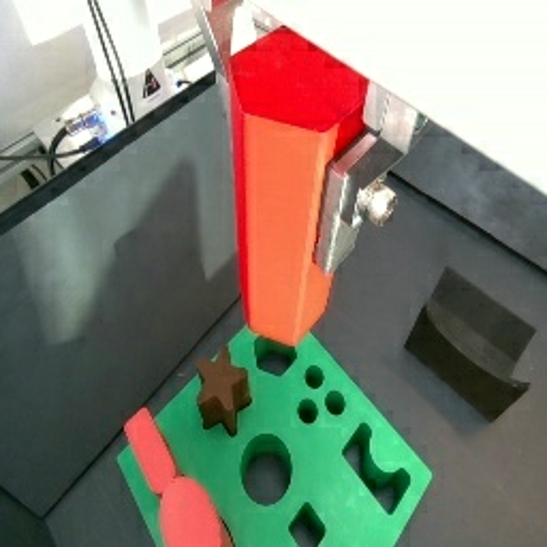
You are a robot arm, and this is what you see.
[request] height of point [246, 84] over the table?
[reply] 13.7in.
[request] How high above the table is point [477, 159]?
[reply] 2.4in.
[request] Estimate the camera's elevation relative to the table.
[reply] 16.0in.
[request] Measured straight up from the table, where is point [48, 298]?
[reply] 4.4in.
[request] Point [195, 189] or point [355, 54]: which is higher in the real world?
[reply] Point [355, 54].
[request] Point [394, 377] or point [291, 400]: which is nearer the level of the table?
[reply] Point [394, 377].
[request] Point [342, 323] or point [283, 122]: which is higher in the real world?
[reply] Point [283, 122].
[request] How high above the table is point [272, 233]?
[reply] 12.0in.
